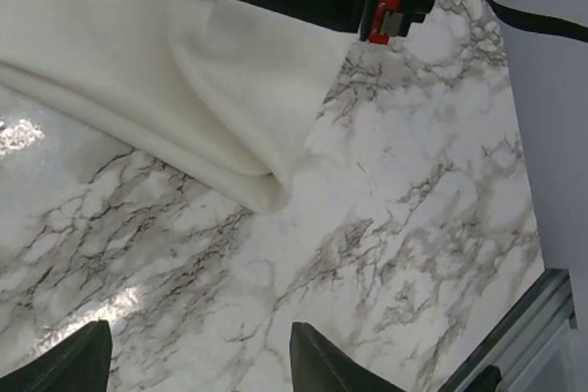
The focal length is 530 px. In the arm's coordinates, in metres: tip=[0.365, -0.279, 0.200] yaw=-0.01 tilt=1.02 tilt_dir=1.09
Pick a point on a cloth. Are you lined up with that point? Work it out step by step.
Cloth: at (108, 57)
Spot straight below the gripper: (19, 298)
Offset right in the image ~ 0.050 m
Offset up in the image ~ 0.143 m
Image right, in the arm's axes = (cos(yaw), sin(yaw)) = (cos(-0.01), sin(-0.01)) = (1.000, -0.010)
Image up, in the arm's axes = (-sin(yaw), cos(yaw)) = (0.010, 1.000)
Move = offset right * image right + offset up * image up = 0.050 * (1.000, -0.010) + 0.143 * (0.010, 1.000) = (0.051, 0.142) m
Goal = tip + move = (0.365, -0.279) + (0.051, 0.142) = (0.416, -0.137) m
Distance to move = sqrt(0.051**2 + 0.142**2) = 0.151 m
Lined up (within 0.02 m)? 0.151 >= 0.02, so no
